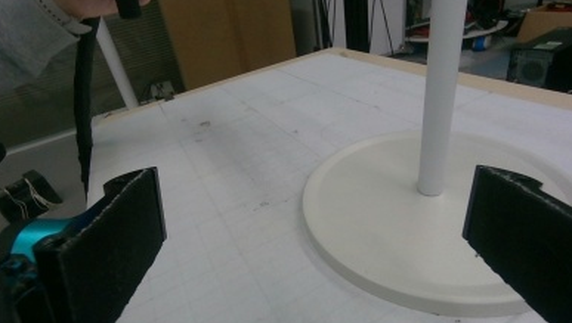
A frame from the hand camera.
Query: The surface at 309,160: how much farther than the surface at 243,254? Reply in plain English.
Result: Along the viewing axis, the surface at 309,160 lies beyond the surface at 243,254 by 10.5cm.
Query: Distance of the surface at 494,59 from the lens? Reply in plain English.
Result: From the look of it, the surface at 494,59 is 253.4cm from the camera.
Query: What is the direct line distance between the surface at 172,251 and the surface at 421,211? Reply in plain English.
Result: The segment joining the surface at 172,251 and the surface at 421,211 has a length of 20.3cm.
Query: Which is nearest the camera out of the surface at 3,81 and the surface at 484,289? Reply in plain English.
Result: Looking at the surface at 3,81 and the surface at 484,289, what sits nearer the lens is the surface at 484,289.
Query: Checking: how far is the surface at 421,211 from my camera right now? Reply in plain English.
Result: The picture puts the surface at 421,211 at a depth of 24.2cm.
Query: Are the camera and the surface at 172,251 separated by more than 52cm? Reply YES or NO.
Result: NO.
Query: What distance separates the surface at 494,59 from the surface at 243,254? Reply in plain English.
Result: The straight-line distance between the surface at 494,59 and the surface at 243,254 is 295.1cm.
